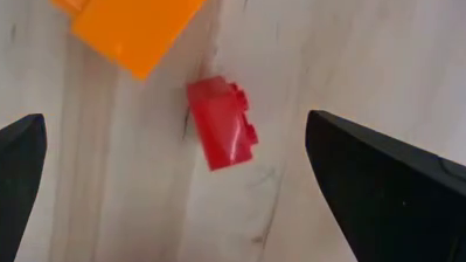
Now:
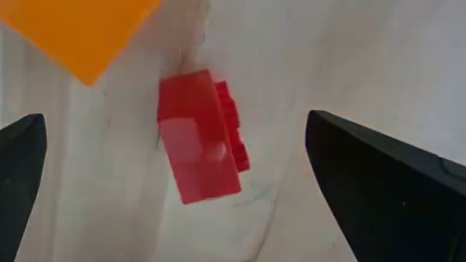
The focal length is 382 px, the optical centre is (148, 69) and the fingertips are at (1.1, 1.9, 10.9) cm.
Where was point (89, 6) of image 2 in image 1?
[142, 24]
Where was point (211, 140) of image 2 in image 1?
[229, 120]
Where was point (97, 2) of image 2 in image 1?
[147, 22]
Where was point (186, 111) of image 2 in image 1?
[208, 104]
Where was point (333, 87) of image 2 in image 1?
[316, 87]
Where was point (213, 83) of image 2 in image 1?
[226, 84]
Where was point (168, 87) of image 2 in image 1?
[193, 87]
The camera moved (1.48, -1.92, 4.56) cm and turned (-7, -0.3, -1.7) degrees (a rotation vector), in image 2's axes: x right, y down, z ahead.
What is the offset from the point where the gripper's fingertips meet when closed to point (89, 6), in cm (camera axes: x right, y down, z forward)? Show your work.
Match in image 1: (142, 24)
Lens distortion: small
With the camera's turn undone = (142, 24) rotated by (7, 0.3, 1.7) degrees = (146, -24)
Shift in x = 146 - 89 = 57 px
Pixels from centre = 146 - 148 = -2 px
Depth = (focal length * move right - pixels from centre * move ahead) / shift = (382 * 1.48 - (-2) * 4.56) / 57 = (565.36 - (-9.12)) / 57 = 574.48 / 57 = 10.1 cm
Right of the camera = (x - centre x) * depth / focal length = (89 - 148) * 10.1 / 382 = -1.6 cm
Down from the camera = (y - centre y) * depth / focal length = (6 - 69) * 10.1 / 382 = -1.7 cm
From the fingertips = (right, down, depth) - fingertips = (-1.6, -1.7, 10.1) - (1.1, 1.9, 10.9) = (-2.7, -3.6, -0.8) cm
Is that point where the fingertips would close? no
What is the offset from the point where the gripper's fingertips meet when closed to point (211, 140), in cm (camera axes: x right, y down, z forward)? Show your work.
Match in image 1: (229, 120)
Lens distortion: small
With the camera's turn undone = (229, 120) rotated by (7, 0.3, 1.7) degrees = (229, 75)
Shift in y = 75 - 140 = -65 px
Pixels from centre = 75 - 69 = 6 px
Depth = (focal length * move down - pixels from centre * move ahead) / shift = (382 * (-1.92) - 6 * 4.56) / (-65) = (-733.44 - 27.36) / (-65) = -760.8 / (-65) = 11.7 cm
Right of the camera = (x - centre x) * depth / focal length = (211 - 148) * 11.7 / 382 = 1.9 cm
Down from the camera = (y - centre y) * depth / focal length = (140 - 69) * 11.7 / 382 = 2.2 cm
From the fingertips = (right, down, depth) - fingertips = (1.9, 2.2, 11.7) - (1.1, 1.9, 10.9) = (0.8, 0.3, 0.8) cm
Is that point where the fingertips would close? maybe
